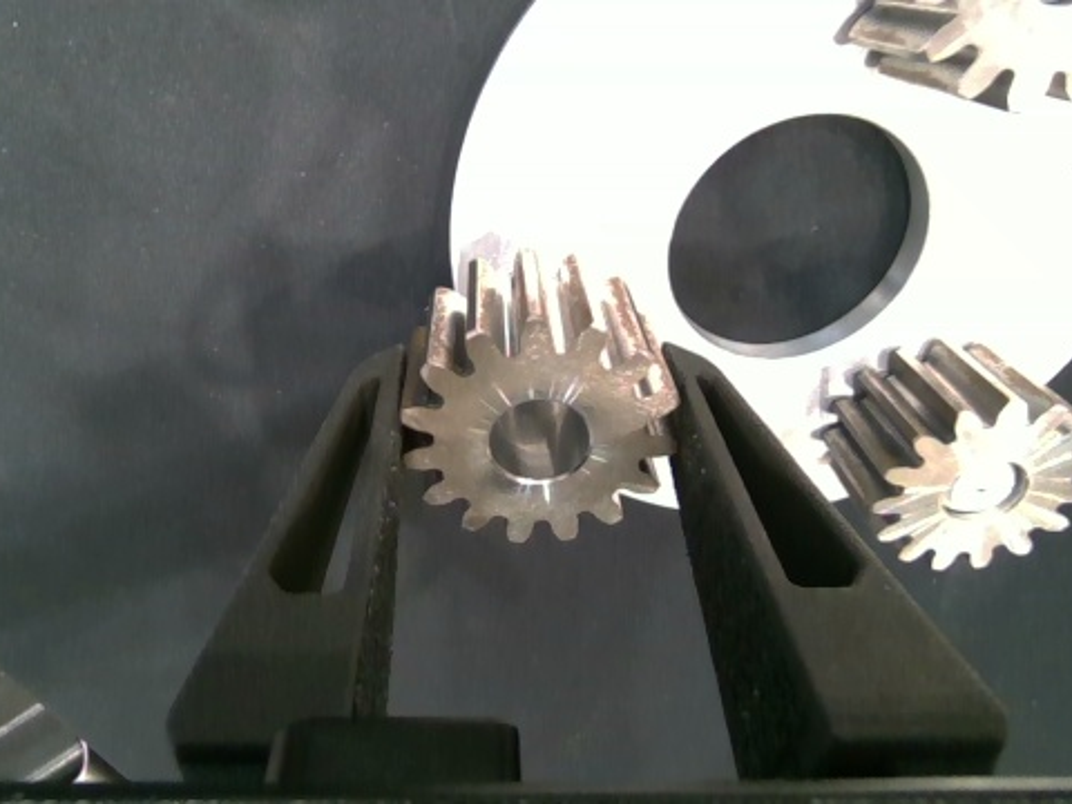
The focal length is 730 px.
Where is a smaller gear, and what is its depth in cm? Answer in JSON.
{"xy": [537, 429], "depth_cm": 11.4}
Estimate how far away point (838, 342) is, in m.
0.15
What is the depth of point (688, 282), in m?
0.16
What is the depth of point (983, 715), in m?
0.06
